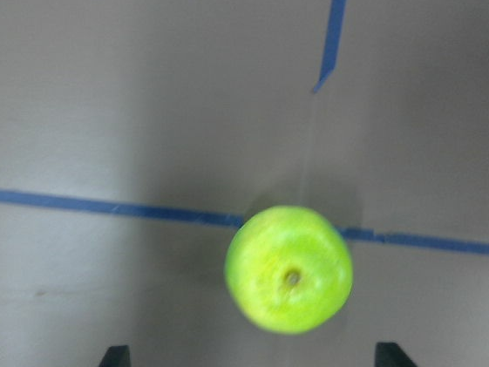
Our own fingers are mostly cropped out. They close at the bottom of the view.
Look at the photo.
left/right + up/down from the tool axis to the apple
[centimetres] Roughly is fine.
right 3 centimetres, then up 2 centimetres
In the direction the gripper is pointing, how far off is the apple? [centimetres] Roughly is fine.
8 centimetres
